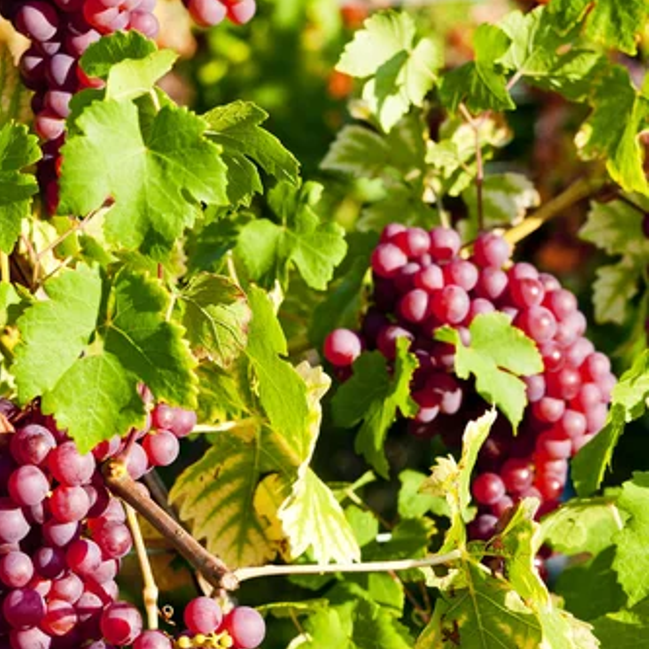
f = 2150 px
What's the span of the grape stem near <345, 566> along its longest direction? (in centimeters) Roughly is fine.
I'd put the grape stem near <345, 566> at 9 centimeters.
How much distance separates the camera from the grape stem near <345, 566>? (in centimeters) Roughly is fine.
It's 86 centimeters away.
